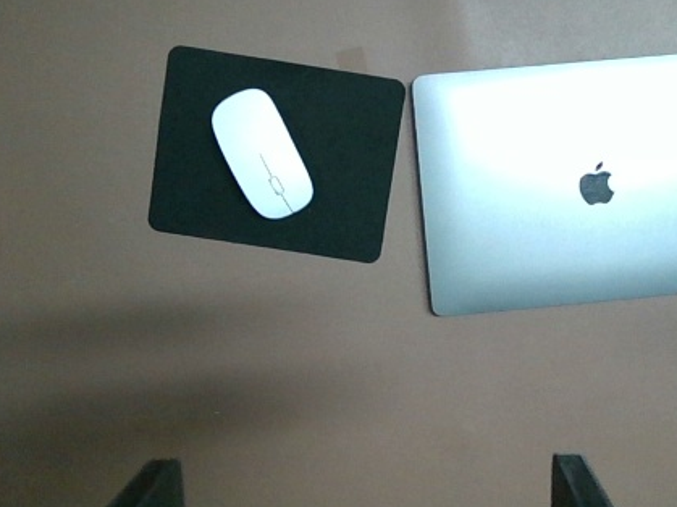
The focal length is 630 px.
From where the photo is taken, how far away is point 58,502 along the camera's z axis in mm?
607

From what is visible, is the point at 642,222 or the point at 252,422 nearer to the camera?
the point at 642,222

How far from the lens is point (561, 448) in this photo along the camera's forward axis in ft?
1.834

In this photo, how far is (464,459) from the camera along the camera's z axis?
56.8cm

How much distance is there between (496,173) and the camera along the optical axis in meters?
0.531

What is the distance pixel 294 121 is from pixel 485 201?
179 mm

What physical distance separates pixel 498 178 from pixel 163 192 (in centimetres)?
29.1

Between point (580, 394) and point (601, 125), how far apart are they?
24.3cm

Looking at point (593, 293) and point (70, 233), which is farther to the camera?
point (70, 233)

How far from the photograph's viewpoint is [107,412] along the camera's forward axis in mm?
592

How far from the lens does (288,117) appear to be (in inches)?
21.50

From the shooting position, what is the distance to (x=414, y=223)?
1.796 ft

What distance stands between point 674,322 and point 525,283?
0.467 ft

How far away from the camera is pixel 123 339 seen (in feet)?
1.912

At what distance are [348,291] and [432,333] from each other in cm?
8.4

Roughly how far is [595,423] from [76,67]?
0.556 m

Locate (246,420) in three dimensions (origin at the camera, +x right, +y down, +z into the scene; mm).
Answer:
(-81, 151, 582)

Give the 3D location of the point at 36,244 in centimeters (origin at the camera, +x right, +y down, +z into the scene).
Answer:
(-26.3, -0.8, 58.0)

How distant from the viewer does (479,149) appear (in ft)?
1.739

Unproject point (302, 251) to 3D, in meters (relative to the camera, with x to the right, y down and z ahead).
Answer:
(-0.030, -0.002, 0.559)
